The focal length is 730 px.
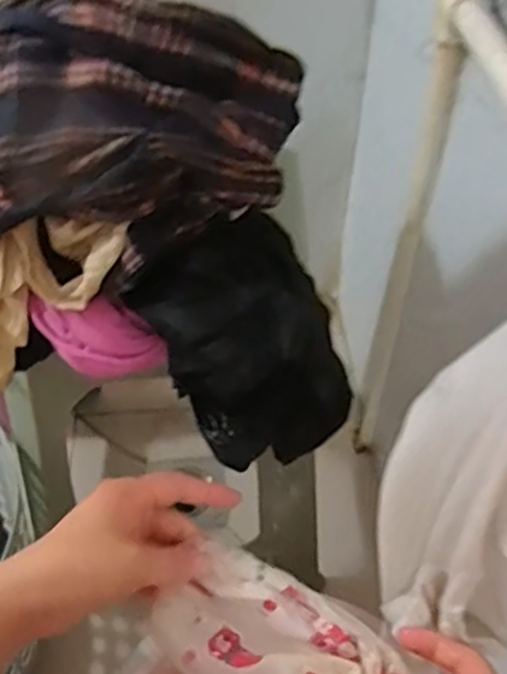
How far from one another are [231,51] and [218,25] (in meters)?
0.017

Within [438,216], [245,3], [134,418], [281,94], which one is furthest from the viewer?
[134,418]

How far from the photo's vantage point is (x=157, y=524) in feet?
1.437

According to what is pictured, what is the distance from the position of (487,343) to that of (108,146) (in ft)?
0.783

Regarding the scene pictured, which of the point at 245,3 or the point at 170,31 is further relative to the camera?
the point at 245,3

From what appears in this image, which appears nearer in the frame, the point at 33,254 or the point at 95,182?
the point at 95,182

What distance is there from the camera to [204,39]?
0.479 meters

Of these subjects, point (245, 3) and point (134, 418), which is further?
point (134, 418)

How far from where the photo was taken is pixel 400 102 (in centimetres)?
111.5

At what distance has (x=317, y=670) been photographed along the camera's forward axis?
41.0 cm

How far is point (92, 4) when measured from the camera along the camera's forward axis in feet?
1.551

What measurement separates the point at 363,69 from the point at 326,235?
0.911ft

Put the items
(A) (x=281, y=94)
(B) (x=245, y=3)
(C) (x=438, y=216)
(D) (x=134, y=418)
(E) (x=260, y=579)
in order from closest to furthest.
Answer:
(E) (x=260, y=579) → (A) (x=281, y=94) → (C) (x=438, y=216) → (B) (x=245, y=3) → (D) (x=134, y=418)

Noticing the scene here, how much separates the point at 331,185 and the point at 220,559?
0.860m

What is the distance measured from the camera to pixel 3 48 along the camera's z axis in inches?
18.08

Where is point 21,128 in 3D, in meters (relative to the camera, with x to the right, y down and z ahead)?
(-0.145, -0.128, 0.457)

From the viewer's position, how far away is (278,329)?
43.5 cm

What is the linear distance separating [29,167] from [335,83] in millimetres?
732

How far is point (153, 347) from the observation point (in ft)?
1.745

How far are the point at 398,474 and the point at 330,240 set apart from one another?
91.5cm

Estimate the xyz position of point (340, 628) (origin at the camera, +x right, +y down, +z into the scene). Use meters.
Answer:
(0.052, 0.176, 0.424)

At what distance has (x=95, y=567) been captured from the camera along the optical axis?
0.377m

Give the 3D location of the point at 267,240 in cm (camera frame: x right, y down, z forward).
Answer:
(0.8, -6.2, 49.1)
